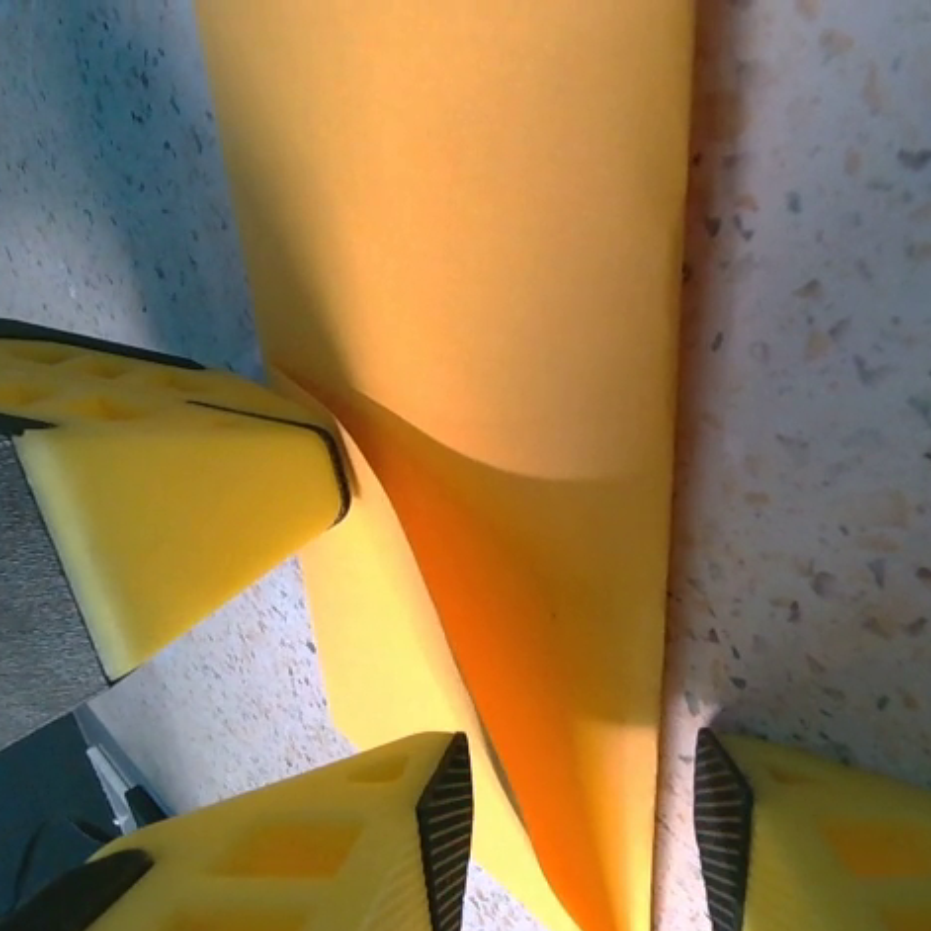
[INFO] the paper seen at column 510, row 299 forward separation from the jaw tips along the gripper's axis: 0.7 in.
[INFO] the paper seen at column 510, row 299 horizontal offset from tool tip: Left: 0.3 in.
